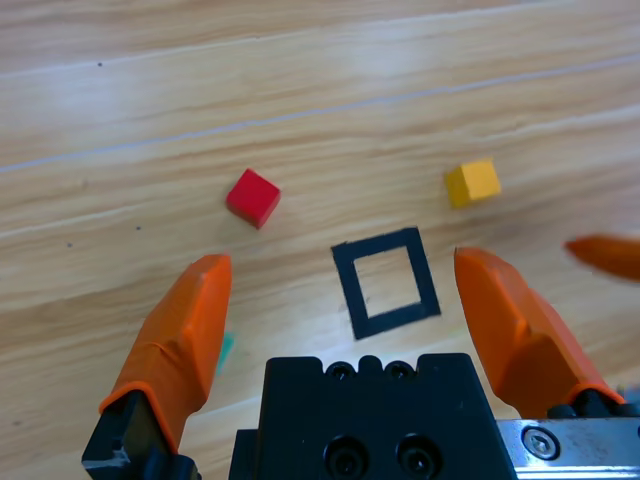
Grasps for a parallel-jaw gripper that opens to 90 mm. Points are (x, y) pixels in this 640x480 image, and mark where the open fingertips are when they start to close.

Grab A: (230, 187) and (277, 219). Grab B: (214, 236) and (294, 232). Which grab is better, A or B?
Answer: A

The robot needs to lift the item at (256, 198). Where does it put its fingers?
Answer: [[228, 186], [278, 219]]

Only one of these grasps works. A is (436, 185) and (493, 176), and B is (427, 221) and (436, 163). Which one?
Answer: A

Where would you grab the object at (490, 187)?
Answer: [[452, 214], [462, 158]]

